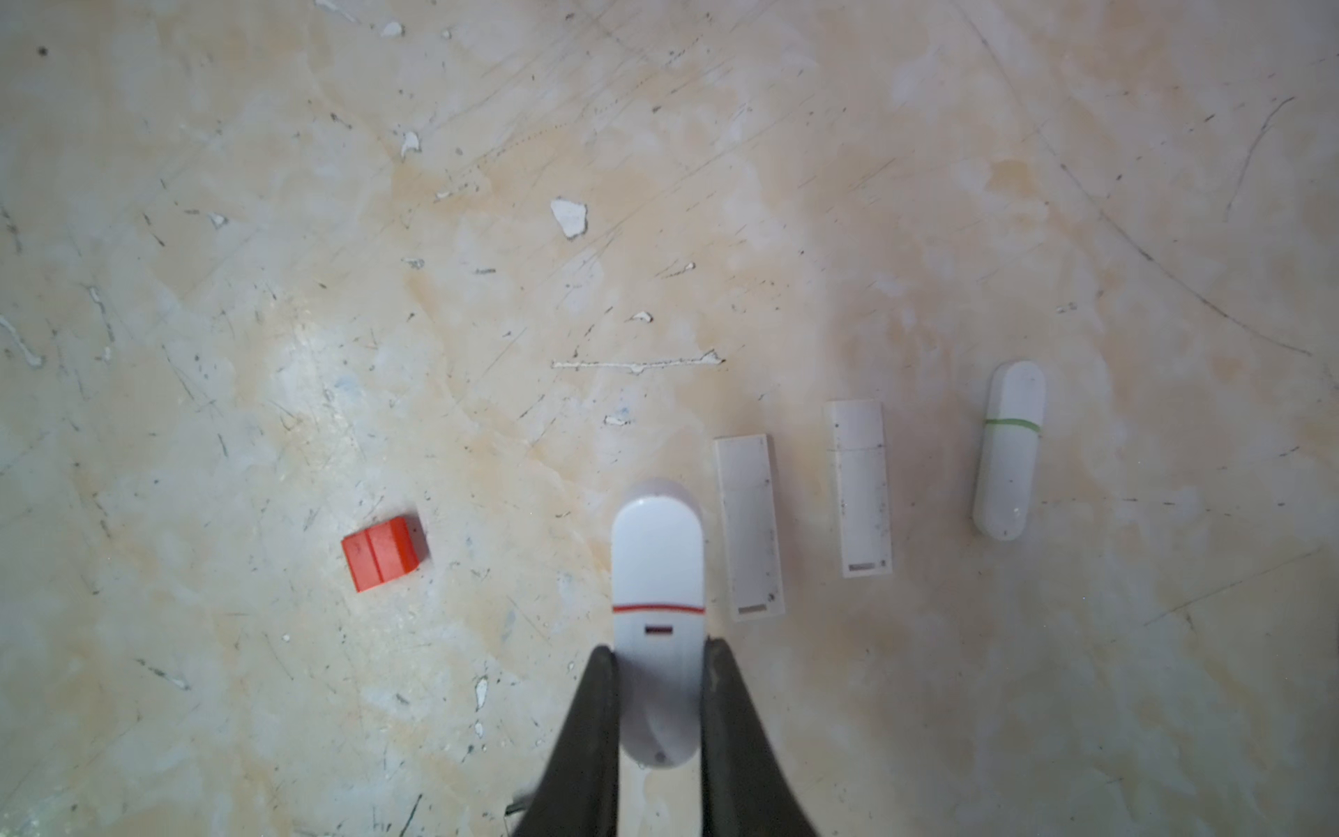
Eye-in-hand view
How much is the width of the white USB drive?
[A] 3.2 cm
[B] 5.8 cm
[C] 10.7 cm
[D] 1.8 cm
[D]
